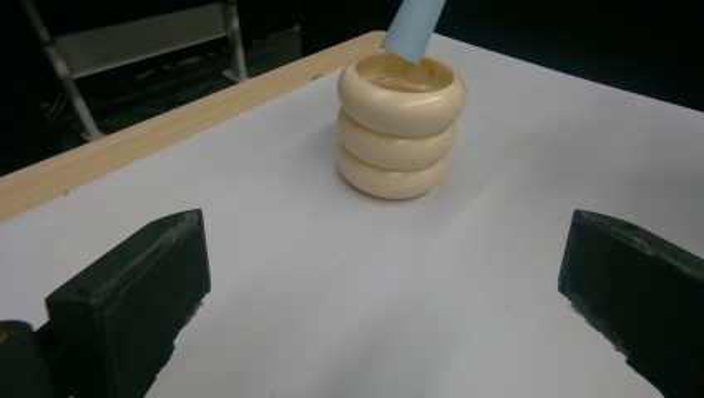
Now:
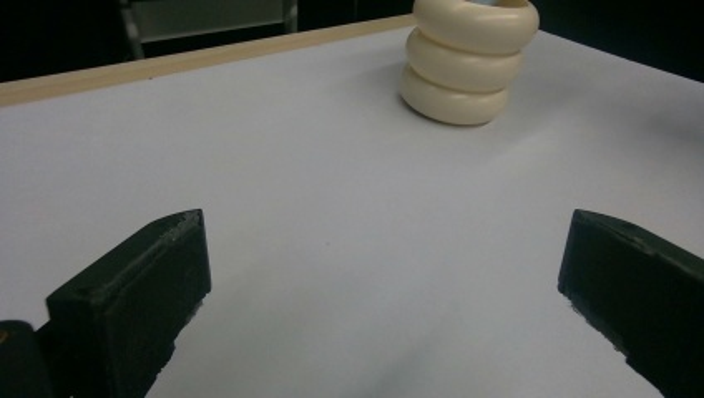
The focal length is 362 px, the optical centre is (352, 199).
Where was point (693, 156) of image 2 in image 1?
[627, 192]
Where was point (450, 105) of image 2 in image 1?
[389, 183]
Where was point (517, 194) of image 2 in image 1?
[463, 279]
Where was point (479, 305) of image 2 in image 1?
out of view
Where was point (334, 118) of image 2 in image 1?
[272, 211]
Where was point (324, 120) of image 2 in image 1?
[261, 216]
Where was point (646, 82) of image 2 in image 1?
[580, 102]
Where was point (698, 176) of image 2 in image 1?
[632, 217]
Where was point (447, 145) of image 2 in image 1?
[390, 226]
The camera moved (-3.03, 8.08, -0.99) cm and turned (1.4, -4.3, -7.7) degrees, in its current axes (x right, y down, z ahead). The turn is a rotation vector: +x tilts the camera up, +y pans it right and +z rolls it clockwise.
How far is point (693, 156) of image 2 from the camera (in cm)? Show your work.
In image 1: (627, 192)
Lens distortion: small
With the camera's turn undone = (627, 192) rotated by (-1.4, 4.3, 7.7) degrees = (671, 242)
Disparity in y = 242 - 156 = 86 px
Pixels from centre = 242 - 199 = 43 px
Depth = (focal length * move down - pixels from centre * move ahead) / disparity = (362 * 8.08 - 43 * (-0.99)) / 86 = (2924.96 - (-42.57)) / 86 = 2967.53 / 86 = 34.5 cm
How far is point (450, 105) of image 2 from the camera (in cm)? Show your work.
In image 1: (389, 183)
Lens distortion: small
With the camera's turn undone = (389, 183) rotated by (-1.4, 4.3, 7.7) degrees = (418, 199)
Disparity in y = 199 - 105 = 94 px
Pixels from centre = 199 - 199 = 0 px
Depth = (focal length * move down - pixels from centre * move ahead) / disparity = (362 * 8.08 - 0 * (-0.99)) / 94 = (2924.96 - 0) / 94 = 2924.96 / 94 = 31.1 cm
